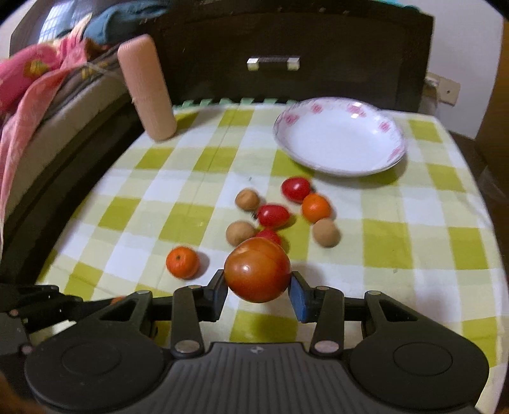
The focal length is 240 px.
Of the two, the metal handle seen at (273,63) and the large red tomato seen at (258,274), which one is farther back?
the metal handle
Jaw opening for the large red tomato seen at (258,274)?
about 3.8 cm
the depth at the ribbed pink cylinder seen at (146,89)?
about 29.7 cm
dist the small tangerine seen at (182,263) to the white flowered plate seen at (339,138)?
about 27.3 cm
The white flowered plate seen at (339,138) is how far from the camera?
about 31.9 cm
